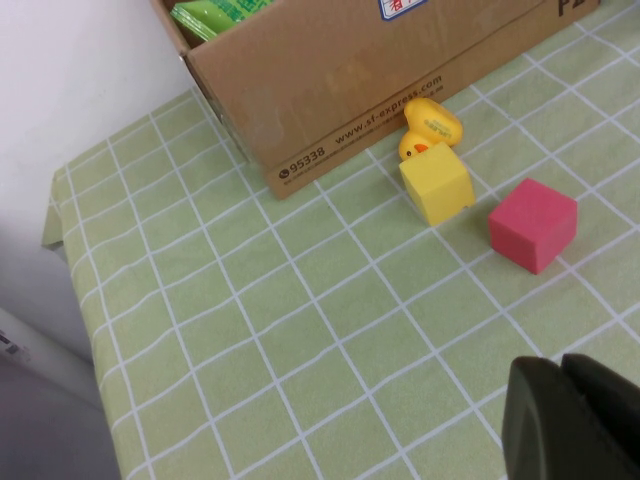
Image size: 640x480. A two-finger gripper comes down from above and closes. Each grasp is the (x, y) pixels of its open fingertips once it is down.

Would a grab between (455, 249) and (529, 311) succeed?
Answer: No

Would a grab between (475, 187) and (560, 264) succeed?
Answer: No

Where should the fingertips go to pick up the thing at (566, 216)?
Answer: [[475, 238], [593, 235]]

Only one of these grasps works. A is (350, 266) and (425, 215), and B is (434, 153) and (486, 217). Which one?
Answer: B

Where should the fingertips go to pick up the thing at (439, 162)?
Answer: [[401, 212], [475, 175]]

